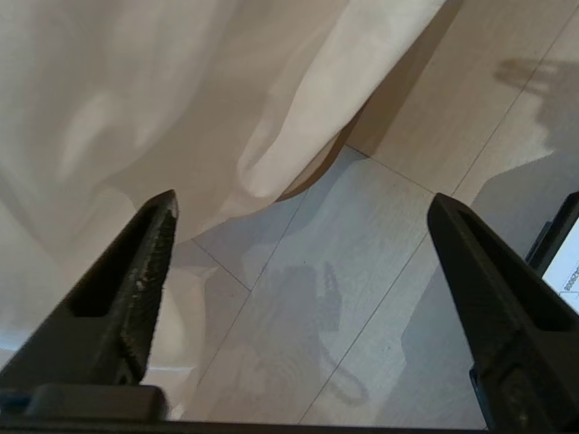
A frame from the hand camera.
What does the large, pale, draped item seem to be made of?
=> Soft woven fabric
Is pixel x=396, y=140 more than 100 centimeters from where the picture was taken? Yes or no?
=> no
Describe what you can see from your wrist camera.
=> Your two dark gripper fingers are open over a floor of pale planks with thin dark seams. A large cream-coloured cloth hangs in folds across the upper left, and shadows fall on the floor. At the right edge, part of a dark-framed device with a bright screen is visible.
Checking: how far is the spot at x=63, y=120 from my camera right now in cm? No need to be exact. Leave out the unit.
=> 12
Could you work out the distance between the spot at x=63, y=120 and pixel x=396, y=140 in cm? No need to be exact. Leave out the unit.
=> 51
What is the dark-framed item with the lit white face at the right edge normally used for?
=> Displaying information on a screen
